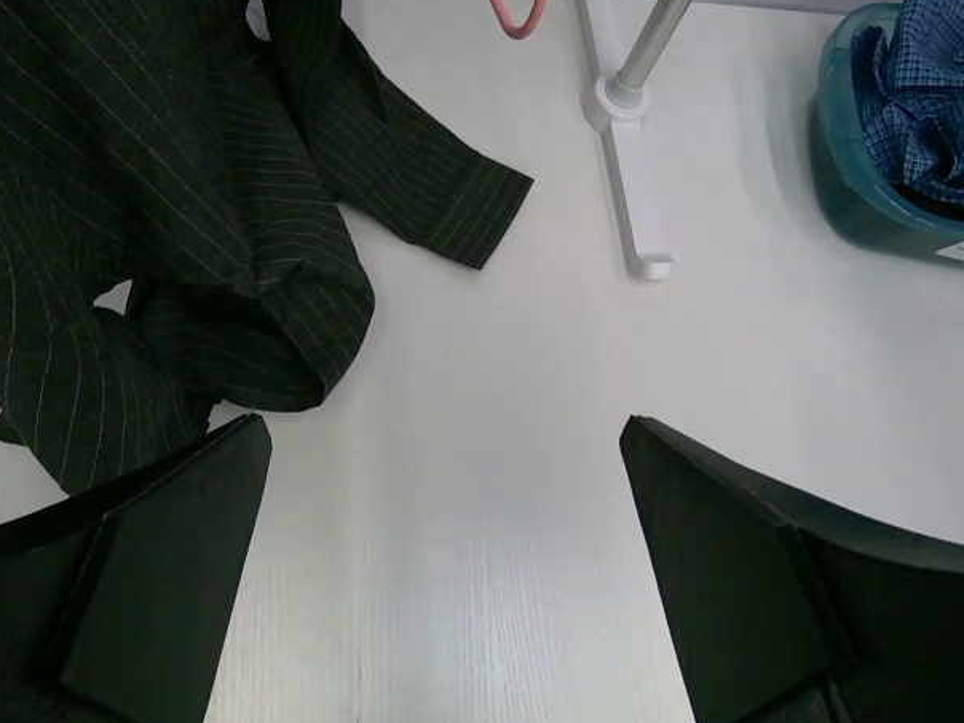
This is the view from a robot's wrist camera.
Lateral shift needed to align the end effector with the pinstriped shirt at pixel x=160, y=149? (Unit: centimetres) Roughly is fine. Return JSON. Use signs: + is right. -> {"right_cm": -13}
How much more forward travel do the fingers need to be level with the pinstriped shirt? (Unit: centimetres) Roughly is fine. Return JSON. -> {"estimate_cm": 16}
